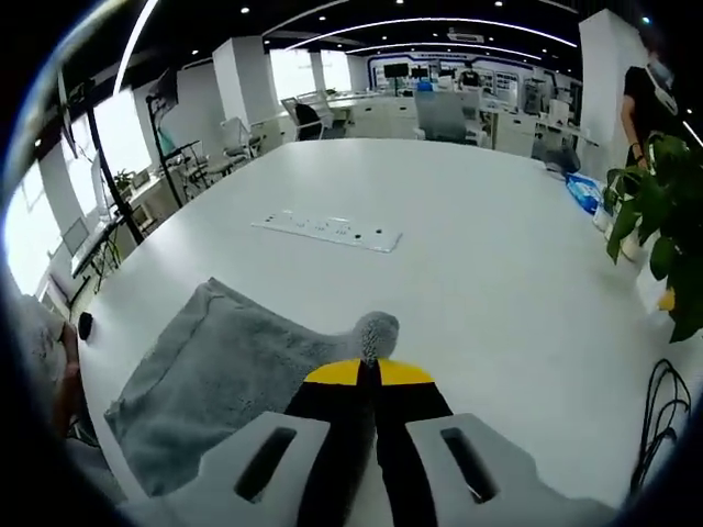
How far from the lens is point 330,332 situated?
0.239 m

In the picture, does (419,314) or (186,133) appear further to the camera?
(186,133)

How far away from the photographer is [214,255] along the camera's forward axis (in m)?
0.373

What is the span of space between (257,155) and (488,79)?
18.160 ft

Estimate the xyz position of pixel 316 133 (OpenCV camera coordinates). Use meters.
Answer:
(-0.485, -1.309, 2.181)

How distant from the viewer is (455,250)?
1.017 feet

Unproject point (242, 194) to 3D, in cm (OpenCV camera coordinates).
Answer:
(-33.7, -17.4, 57.1)

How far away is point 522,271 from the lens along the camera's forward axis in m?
0.263

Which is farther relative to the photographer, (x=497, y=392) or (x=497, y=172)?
(x=497, y=172)

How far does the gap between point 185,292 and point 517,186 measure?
72.4 centimetres

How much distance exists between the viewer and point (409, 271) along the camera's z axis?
0.956 feet

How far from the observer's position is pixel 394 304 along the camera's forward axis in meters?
0.257

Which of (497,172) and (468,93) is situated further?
(468,93)

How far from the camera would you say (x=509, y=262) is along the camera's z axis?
0.912ft

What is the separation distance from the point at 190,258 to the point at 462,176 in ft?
2.066

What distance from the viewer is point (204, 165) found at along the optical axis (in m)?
2.419

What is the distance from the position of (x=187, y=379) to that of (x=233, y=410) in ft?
0.285

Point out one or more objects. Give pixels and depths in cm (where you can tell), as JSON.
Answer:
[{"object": "table", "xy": [461, 253], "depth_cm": 30.5}, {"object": "potted plant", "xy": [659, 219]}, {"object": "towel", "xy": [220, 378], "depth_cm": 19.8}, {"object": "white power strip", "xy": [327, 230], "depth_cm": 38.1}]
